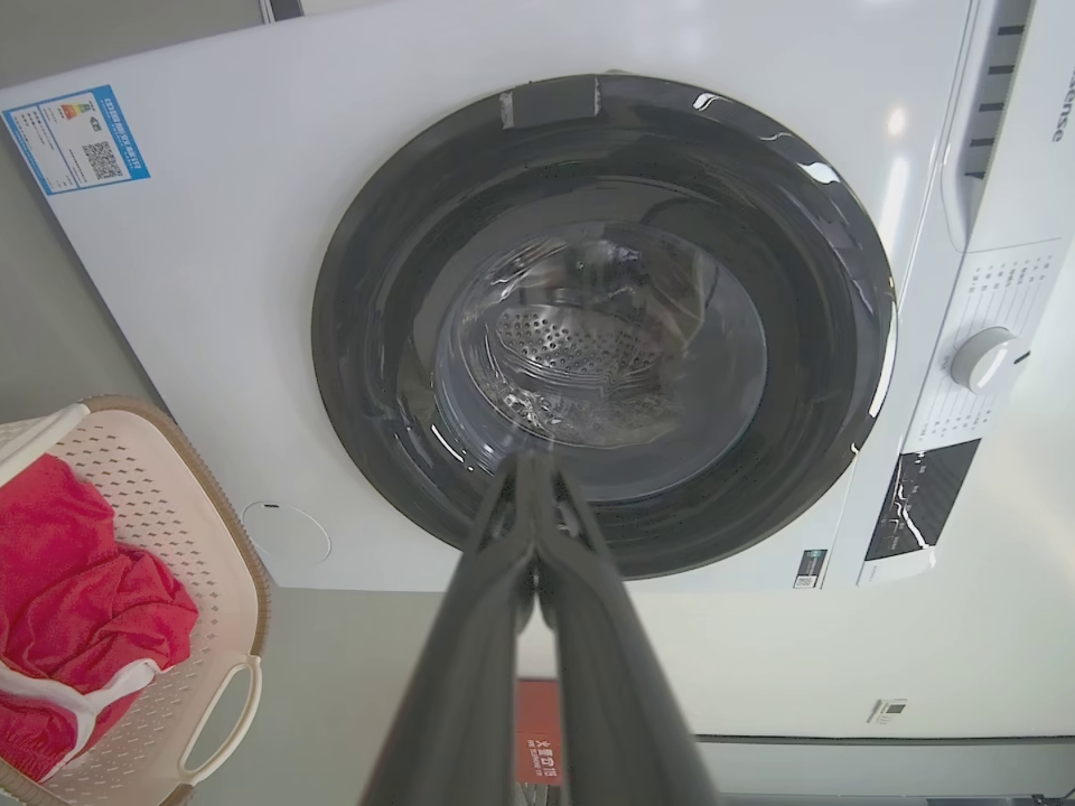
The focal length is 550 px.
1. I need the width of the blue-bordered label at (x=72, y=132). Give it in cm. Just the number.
8.0
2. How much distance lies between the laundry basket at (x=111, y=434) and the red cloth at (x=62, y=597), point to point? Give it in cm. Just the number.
14.5
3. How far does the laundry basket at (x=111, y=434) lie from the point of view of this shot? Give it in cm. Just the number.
47.0
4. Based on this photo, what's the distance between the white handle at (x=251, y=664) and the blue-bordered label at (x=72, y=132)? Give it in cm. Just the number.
53.7
